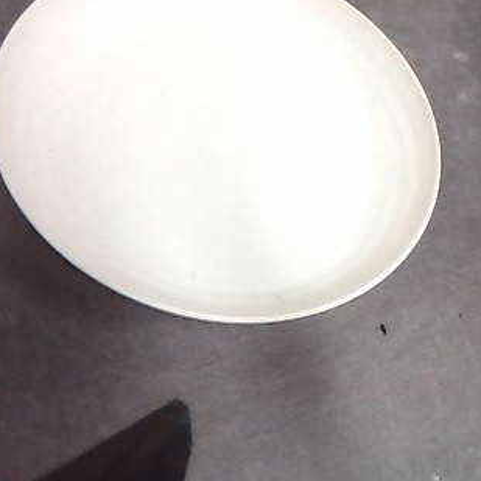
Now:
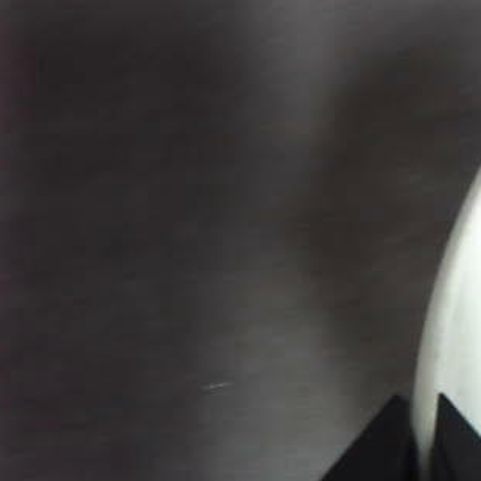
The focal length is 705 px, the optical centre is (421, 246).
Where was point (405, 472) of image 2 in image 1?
on the gripper
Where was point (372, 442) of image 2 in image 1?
on the gripper
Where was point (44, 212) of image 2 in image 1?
out of view
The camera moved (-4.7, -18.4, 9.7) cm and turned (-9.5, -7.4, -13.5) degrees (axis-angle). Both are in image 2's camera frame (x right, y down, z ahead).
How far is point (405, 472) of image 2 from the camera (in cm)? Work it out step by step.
In image 1: it moves with the camera, so can't triangulate
Depth by eye ≈ 10.3 cm
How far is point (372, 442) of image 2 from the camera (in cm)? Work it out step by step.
In image 1: it moves with the camera, so can't triangulate
Depth by eye ≈ 10.3 cm
